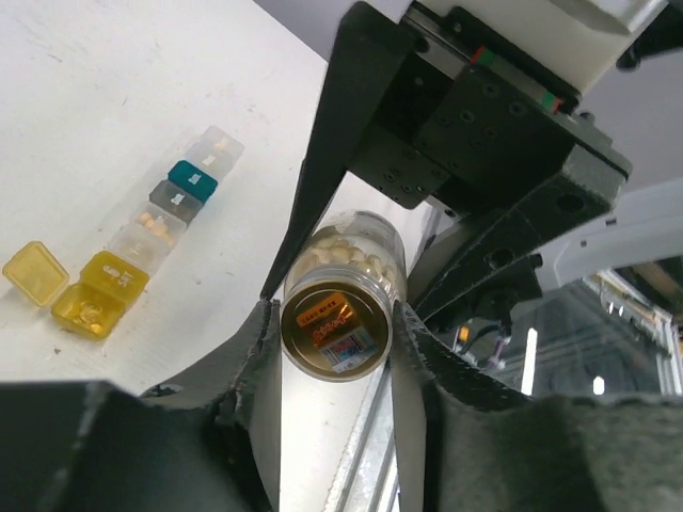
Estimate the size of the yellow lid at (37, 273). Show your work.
Real size ≈ 4.0 cm
Endpoints: (16, 253), (58, 294)
Apparent size = sqrt((58 - 16)^2 + (294 - 253)^2) = 59 px
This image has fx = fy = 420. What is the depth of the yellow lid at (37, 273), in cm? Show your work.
Depth = focal length * real size / apparent size = 420 * 4.0 / 59 = 28.5 cm
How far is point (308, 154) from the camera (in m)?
0.153
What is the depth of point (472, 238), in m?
0.155
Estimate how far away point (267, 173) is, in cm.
45.1
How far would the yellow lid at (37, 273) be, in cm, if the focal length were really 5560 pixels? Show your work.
Depth = focal length * real size / apparent size = 5560 * 4.0 / 59 = 376.9 cm
